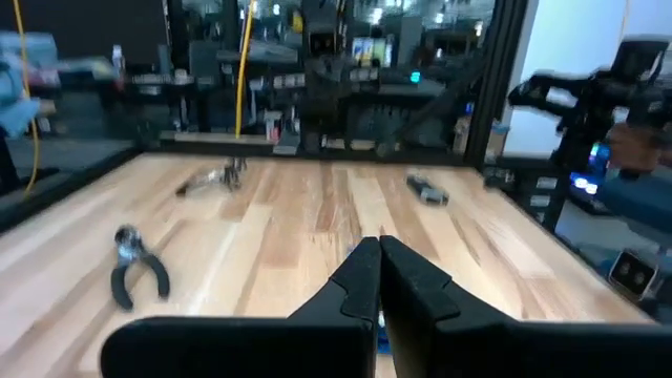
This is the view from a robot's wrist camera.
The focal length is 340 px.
Need to know if pixel (63, 45) is further from the camera than pixel (239, 45).
A) Yes
B) No
Answer:
A)
Estimate the distance between the camera and pixel (470, 164).
A) 530 mm
B) 763 mm
Answer:
B)
Which is further into the scene, pixel (364, 150) or pixel (602, 345)?
A) pixel (364, 150)
B) pixel (602, 345)
Answer:
A)
the depth at pixel (281, 240)?
A) 451 mm
B) 55 mm
C) 110 mm
D) 223 mm
Answer:
A)
does pixel (341, 61) exceed 700 mm in distance from the camera
A) No
B) Yes
Answer:
A)
Any idea how far pixel (602, 345) is from pixel (470, 164)?
A) 1437 mm
B) 781 mm
Answer:
B)
How far is pixel (364, 150) away from pixel (281, 240)?
A) 231 mm
B) 369 mm
C) 944 mm
D) 591 mm
Answer:
B)
